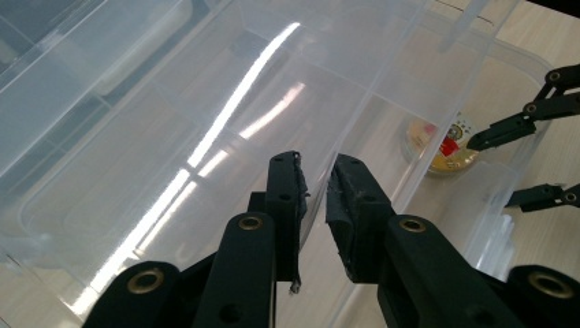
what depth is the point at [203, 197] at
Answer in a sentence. From the lens, the point at [203, 197] is about 293 mm away.
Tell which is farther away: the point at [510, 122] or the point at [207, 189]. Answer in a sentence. For the point at [510, 122] versus the point at [207, 189], the deeper object is the point at [207, 189].
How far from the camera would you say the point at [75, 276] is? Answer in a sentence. Relative to the camera, the point at [75, 276] sits at a depth of 262 mm.
